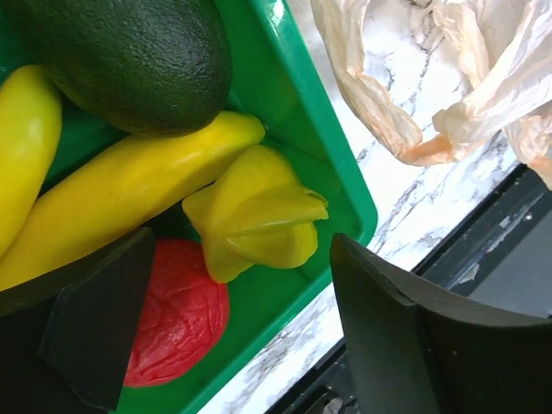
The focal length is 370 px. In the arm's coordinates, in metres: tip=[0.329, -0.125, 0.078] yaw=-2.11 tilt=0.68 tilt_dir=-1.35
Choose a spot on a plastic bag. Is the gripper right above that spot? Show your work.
Plastic bag: pixel (492, 10)
Spot straight below the gripper: (238, 242)
Offset right in the picture ≈ 0.097 m
Offset up in the picture ≈ 0.085 m
Picture right, in the arm's axes = (cos(yaw), sin(yaw)) = (cos(-2.11), sin(-2.11)) = (-0.513, -0.858)
Picture up, in the arm's axes = (-sin(yaw), cos(yaw)) = (0.858, -0.513)
Move = offset right × picture right + offset up × picture up = 0.097 × (-0.513, -0.858) + 0.085 × (0.858, -0.513) = (0.023, -0.127) m
Goal = tip + move = (0.329, -0.125) + (0.023, -0.127) = (0.352, -0.252) m
Length of the move = √(0.023² + (-0.127)²) = 0.129 m
Lined up (within 0.02 m)? 0.129 ≥ 0.02, so no
